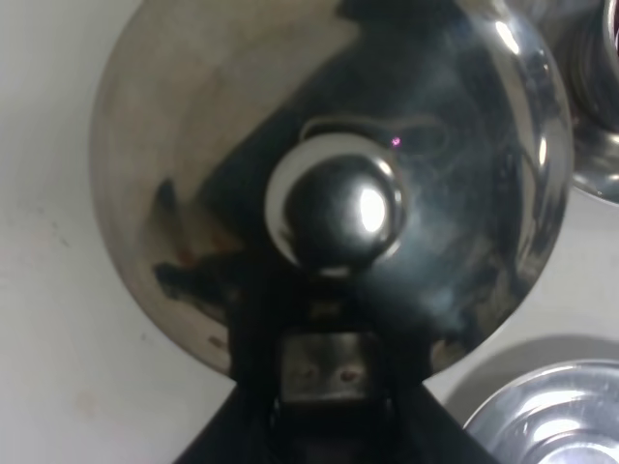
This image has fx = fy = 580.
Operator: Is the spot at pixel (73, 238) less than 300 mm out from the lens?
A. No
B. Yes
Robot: B. Yes
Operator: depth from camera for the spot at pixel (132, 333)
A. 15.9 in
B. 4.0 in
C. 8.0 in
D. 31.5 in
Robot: C. 8.0 in
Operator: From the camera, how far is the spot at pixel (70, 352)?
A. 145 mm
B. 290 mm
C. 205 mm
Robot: C. 205 mm
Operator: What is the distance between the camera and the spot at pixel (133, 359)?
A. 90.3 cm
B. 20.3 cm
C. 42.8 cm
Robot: B. 20.3 cm
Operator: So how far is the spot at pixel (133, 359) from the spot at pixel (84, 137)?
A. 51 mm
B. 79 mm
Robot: B. 79 mm
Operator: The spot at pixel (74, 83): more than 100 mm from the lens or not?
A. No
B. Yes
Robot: B. Yes
